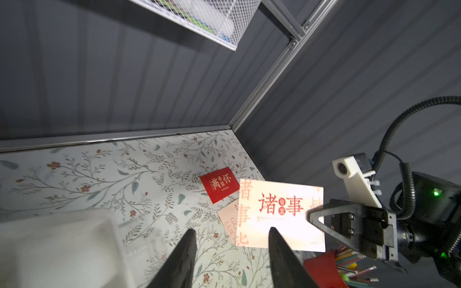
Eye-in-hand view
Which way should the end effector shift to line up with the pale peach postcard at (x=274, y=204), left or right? From what I can see, right.
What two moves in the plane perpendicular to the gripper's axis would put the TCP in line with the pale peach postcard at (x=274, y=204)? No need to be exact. The alignment correction needed for the pale peach postcard at (x=274, y=204) in the gripper frame is 3 inches right and 4 inches down.
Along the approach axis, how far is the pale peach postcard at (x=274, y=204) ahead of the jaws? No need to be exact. The pale peach postcard at (x=274, y=204) is 5 inches ahead.
